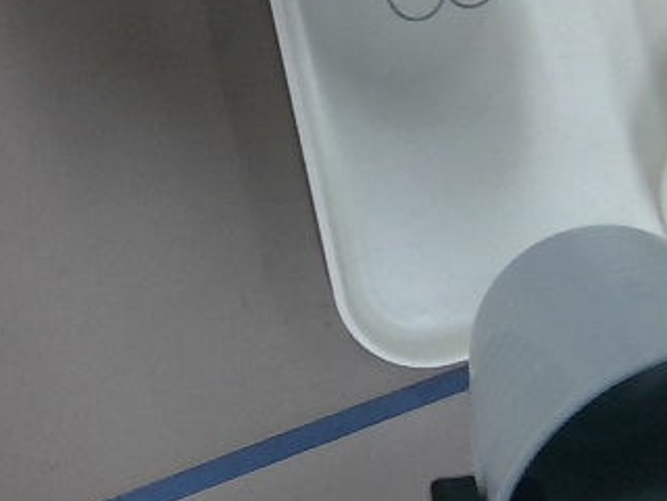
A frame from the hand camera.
Question: 0.2 m — is the spot at column 324, row 412 closer than that to the camera? Yes or no?
Answer: No

Question: the spot at column 561, row 372 or the spot at column 142, row 109 nearer to camera
Answer: spot at column 561, row 372

Question: Tell me the distance between the camera and the spot at column 495, row 182. Give it in m.
Answer: 0.337

